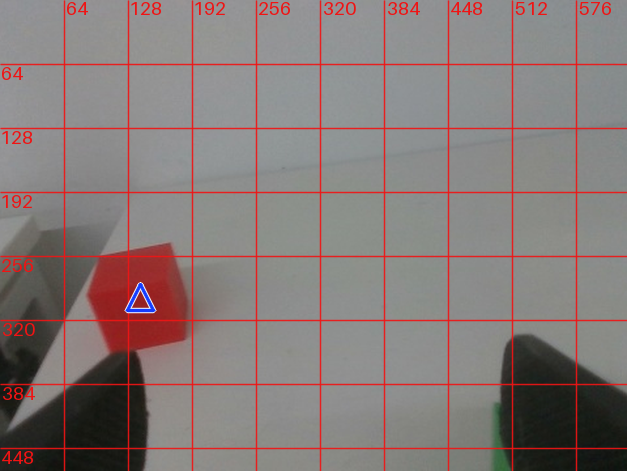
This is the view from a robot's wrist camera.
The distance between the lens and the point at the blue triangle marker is 399 mm.
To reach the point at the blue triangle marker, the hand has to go left.
